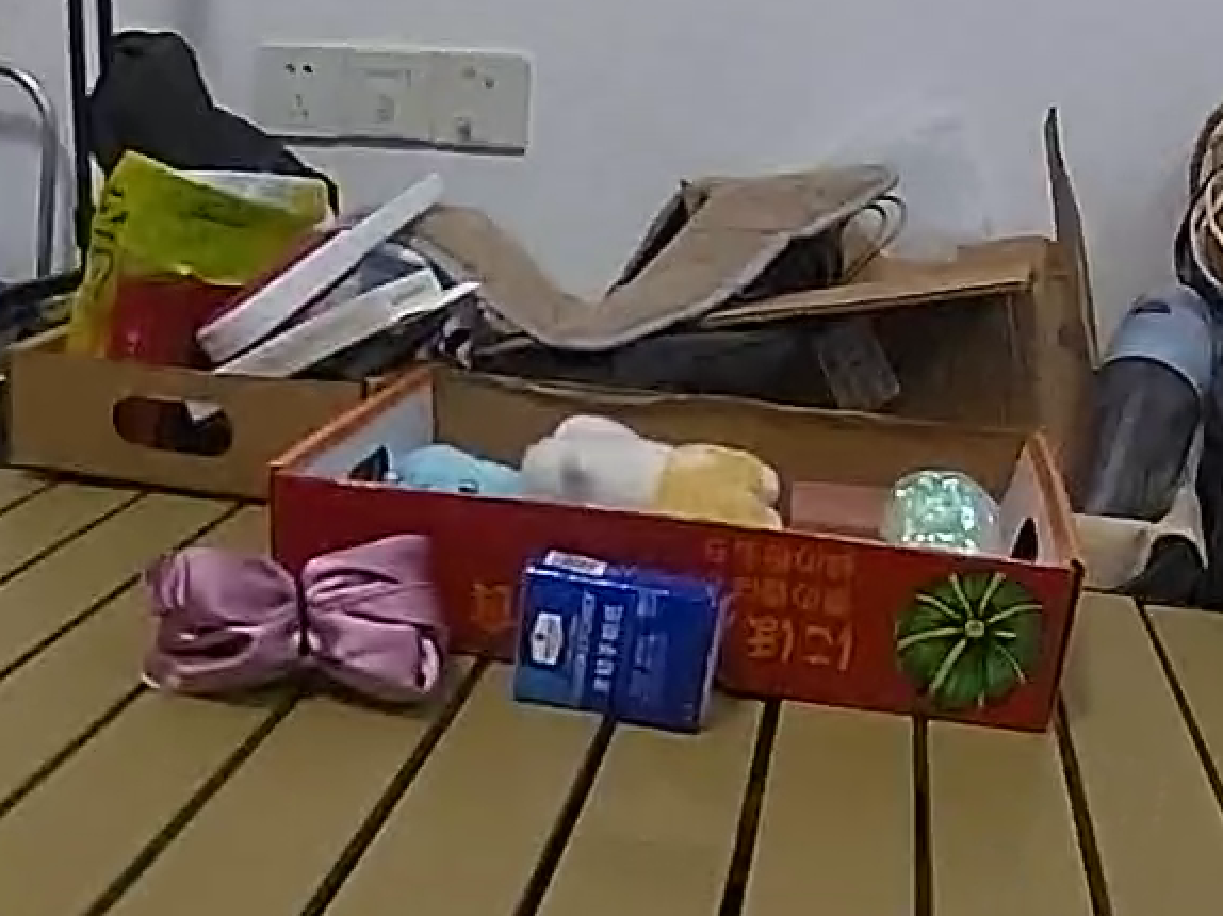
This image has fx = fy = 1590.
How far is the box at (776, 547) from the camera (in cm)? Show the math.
Real size: about 32.5 cm
Edges: (270, 481), (1080, 587)
Size in the image = sqrt((1080 - 270)^2 + (587 - 481)^2) = 817 px
Distance = focal length * real size / size in the image = 1590 * 32.5 / 817 = 63.2 cm
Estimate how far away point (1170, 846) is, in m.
0.50
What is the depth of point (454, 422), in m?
0.85
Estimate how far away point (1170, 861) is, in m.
0.50
